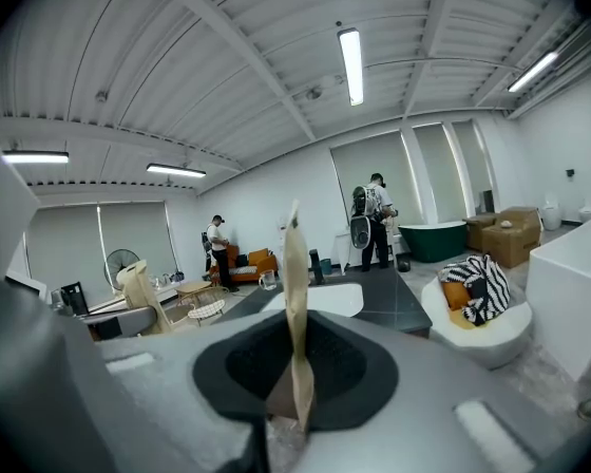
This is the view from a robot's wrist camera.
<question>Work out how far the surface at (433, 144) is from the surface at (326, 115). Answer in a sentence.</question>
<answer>The actual distance between the surface at (433, 144) and the surface at (326, 115) is close to 227 cm.</answer>
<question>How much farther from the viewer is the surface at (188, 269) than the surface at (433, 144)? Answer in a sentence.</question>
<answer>The distance from the camera to the surface at (188, 269) exceeds that to the surface at (433, 144) by 172 cm.</answer>
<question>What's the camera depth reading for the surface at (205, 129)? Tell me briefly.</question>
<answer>The surface at (205, 129) is at a depth of 208 cm.</answer>
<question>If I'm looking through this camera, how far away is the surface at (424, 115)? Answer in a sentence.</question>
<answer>Looking through the camera, the surface at (424, 115) is about 222 cm away.</answer>
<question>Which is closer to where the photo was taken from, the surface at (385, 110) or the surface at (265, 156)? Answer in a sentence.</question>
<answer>In the comparison between the surface at (385, 110) and the surface at (265, 156), the closer to the camera is the surface at (385, 110).</answer>
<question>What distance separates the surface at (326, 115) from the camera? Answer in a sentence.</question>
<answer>The image puts the surface at (326, 115) at a depth of 245 cm.</answer>
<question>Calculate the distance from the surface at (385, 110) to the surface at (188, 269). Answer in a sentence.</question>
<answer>The surface at (385, 110) and the surface at (188, 269) sit about 612 cm from each other.</answer>
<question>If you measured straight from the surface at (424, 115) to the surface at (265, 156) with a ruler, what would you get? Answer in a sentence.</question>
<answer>The Euclidean distance from the surface at (424, 115) to the surface at (265, 156) measures 365 cm.</answer>
